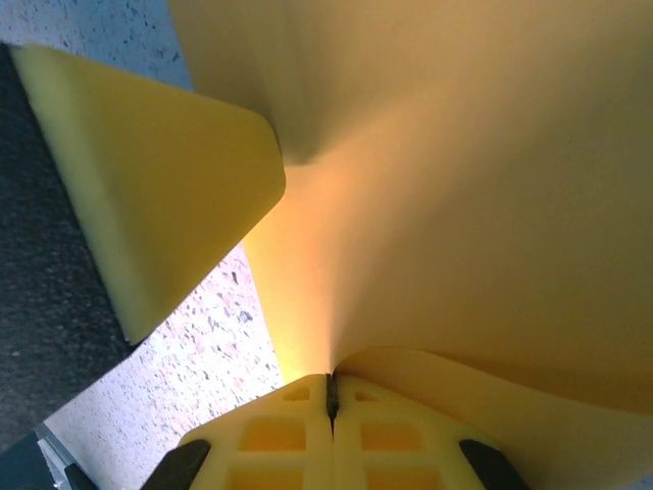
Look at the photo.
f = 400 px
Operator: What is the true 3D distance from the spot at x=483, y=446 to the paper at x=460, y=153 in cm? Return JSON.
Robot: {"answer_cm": 4.5}
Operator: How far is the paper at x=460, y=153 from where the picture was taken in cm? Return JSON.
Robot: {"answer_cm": 6.1}
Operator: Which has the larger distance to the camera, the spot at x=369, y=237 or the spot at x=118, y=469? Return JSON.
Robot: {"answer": "spot at x=118, y=469"}
